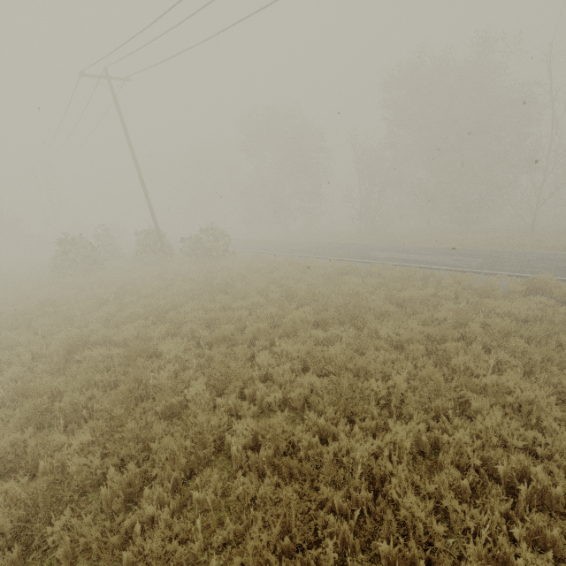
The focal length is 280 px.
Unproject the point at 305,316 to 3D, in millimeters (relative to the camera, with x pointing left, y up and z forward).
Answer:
(-707, -1039, 8867)

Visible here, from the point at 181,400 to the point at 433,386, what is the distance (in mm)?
4734

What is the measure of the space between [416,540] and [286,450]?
1.90 meters

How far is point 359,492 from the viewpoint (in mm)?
3732

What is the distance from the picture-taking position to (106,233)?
72.0ft

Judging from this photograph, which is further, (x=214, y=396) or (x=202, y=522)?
(x=214, y=396)

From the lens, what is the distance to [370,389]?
5141 millimetres

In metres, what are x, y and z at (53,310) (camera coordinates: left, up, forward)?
(8.83, -1.07, 10.88)

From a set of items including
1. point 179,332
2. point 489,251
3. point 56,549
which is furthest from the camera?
point 489,251

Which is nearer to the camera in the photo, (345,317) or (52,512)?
(52,512)

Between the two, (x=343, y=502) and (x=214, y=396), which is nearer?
(x=343, y=502)

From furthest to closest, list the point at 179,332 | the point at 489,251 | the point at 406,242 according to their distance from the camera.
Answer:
the point at 406,242 → the point at 489,251 → the point at 179,332

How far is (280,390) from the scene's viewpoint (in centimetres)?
544

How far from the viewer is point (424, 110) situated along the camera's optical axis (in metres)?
29.5

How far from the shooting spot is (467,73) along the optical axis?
2550cm

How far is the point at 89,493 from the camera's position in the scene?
399 centimetres

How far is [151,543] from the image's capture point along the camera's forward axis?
119 inches

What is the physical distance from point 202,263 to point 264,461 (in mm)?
15750

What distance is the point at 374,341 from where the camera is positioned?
706cm

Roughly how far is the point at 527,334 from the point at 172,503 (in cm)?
811

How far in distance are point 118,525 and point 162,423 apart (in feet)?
4.42

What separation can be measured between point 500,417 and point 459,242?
20.9 meters
